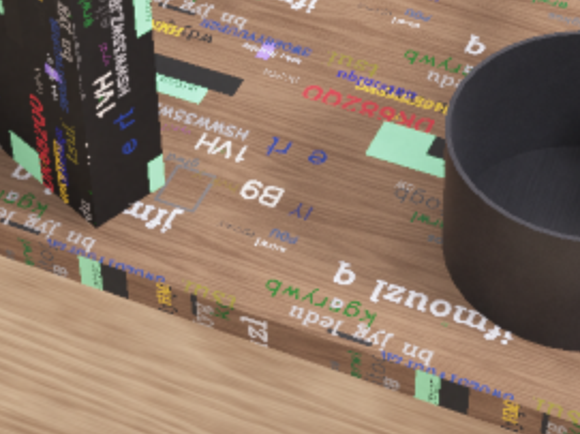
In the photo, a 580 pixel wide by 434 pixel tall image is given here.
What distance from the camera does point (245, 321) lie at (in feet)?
3.942

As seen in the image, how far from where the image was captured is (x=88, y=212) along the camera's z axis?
4.044 feet

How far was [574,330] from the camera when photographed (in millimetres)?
1155

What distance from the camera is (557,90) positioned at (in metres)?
1.242

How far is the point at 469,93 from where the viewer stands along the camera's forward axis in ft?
3.921

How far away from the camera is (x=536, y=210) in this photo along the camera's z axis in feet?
4.065
